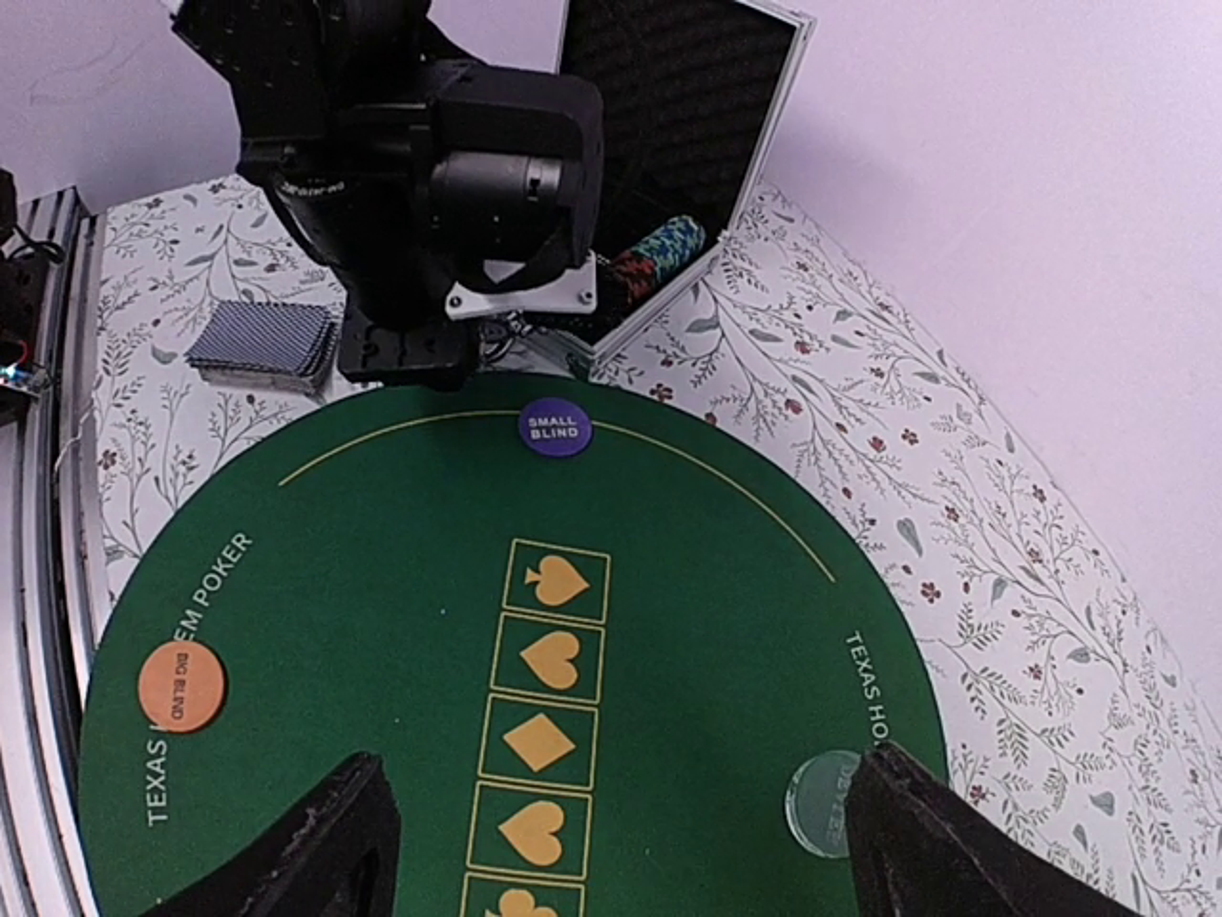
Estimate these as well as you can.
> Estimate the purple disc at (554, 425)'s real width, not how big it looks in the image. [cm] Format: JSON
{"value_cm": 4.6}
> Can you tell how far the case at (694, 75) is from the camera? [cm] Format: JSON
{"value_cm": 44.5}
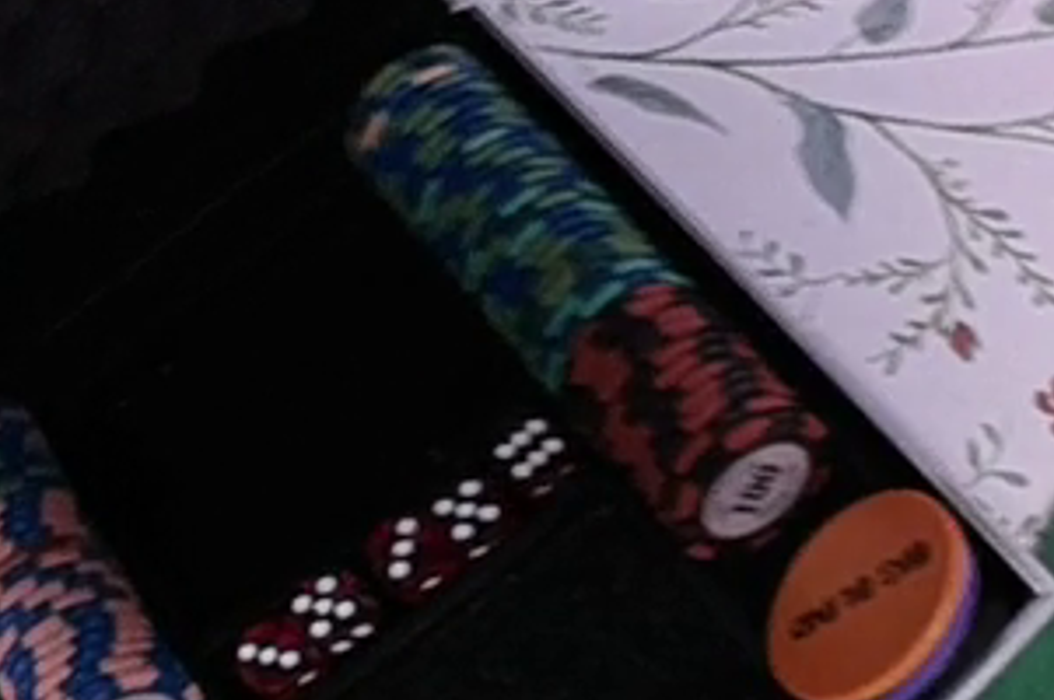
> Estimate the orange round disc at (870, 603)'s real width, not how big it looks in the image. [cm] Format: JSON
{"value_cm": 4.8}
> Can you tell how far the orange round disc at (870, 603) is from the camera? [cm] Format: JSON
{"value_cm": 22.8}
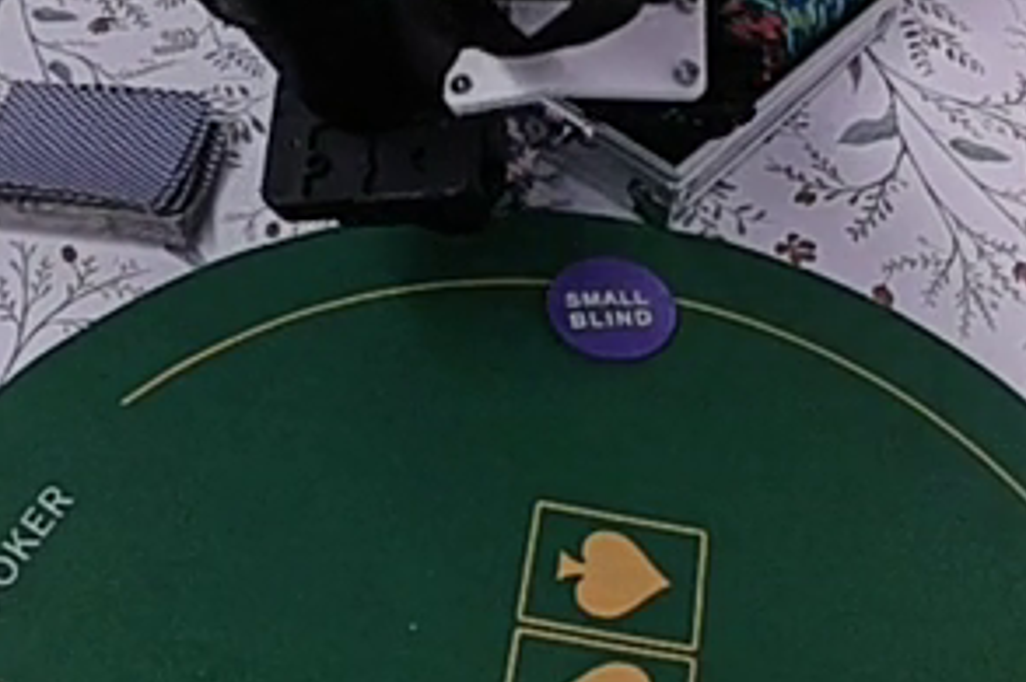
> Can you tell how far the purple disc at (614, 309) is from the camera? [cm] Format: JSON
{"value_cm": 42.8}
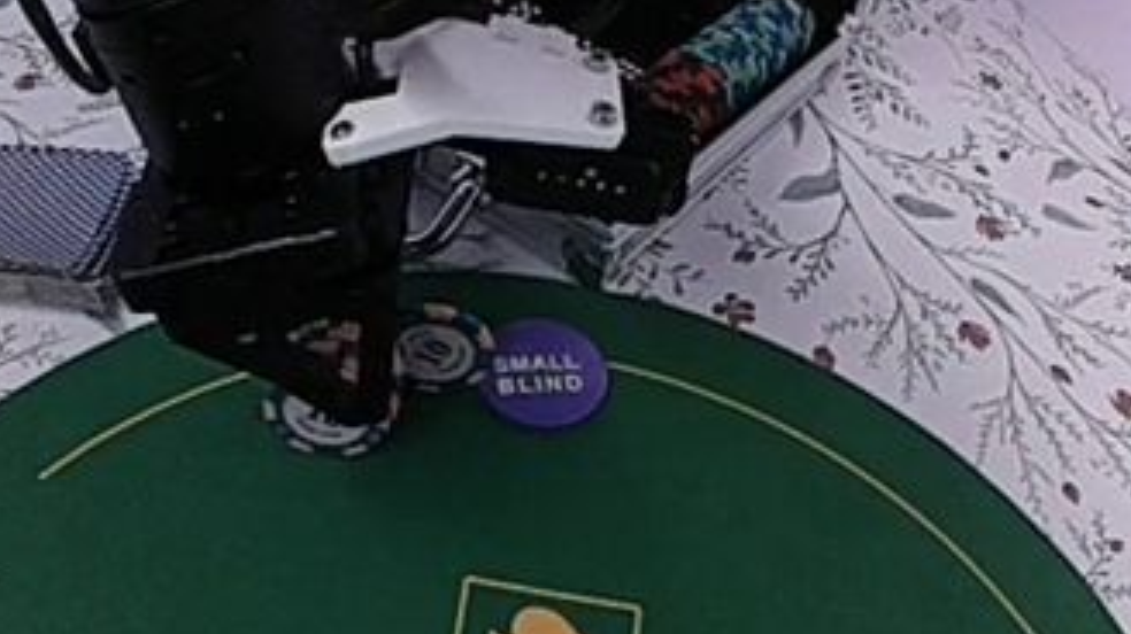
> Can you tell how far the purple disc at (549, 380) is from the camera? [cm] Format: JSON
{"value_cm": 40.4}
